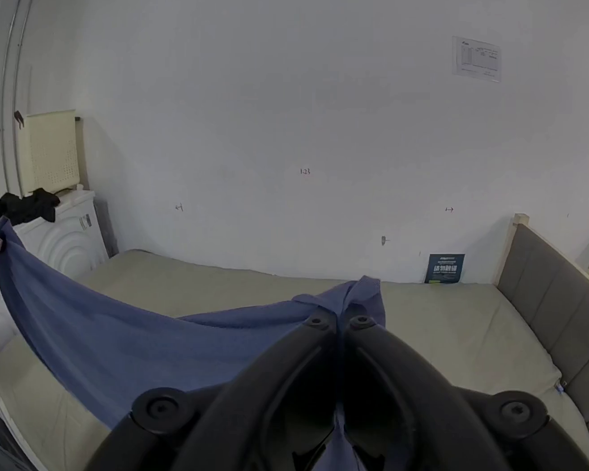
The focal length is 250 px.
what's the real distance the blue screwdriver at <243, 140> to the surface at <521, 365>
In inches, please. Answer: Not in this picture
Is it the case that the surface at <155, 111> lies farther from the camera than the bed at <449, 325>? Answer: Yes
